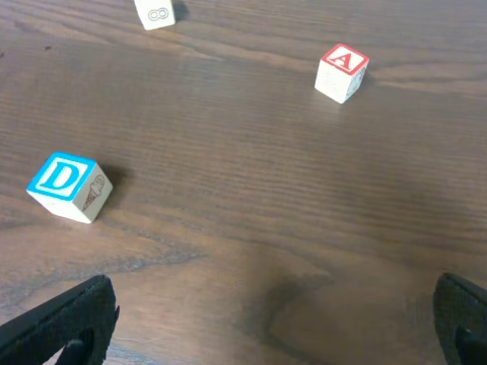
The forward distance from the fingertips along the gripper's axis to the cube seen at [70, 187] is 3.9 inches.
The lateral correction needed for the cube seen at [70, 187] is to the left.
